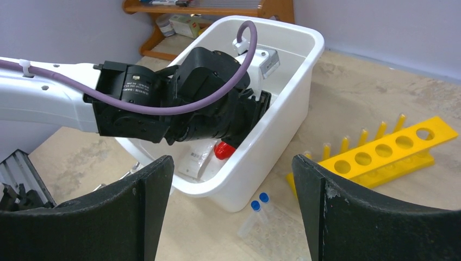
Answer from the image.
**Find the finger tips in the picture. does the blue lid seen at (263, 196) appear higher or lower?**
Lower.

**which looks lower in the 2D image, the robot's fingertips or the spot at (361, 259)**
The spot at (361, 259).

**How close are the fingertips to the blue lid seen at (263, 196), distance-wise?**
Approximately 0.215 metres.

